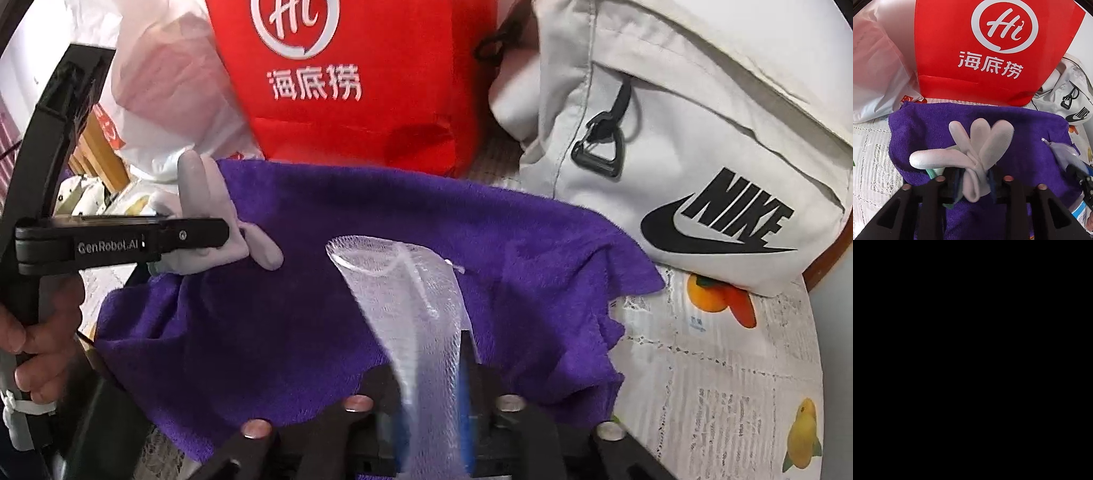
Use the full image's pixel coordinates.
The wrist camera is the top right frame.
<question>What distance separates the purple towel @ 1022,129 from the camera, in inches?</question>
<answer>8.2</answer>
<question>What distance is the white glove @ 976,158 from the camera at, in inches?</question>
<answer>3.5</answer>
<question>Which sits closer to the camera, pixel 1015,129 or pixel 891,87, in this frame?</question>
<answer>pixel 891,87</answer>
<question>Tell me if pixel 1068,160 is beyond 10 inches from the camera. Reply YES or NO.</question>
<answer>NO</answer>
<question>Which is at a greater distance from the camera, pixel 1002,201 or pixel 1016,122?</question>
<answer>pixel 1016,122</answer>
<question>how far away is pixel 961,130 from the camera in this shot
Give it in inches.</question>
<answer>4.0</answer>
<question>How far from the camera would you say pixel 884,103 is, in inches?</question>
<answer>5.4</answer>
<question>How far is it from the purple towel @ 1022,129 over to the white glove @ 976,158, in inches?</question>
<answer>6.0</answer>
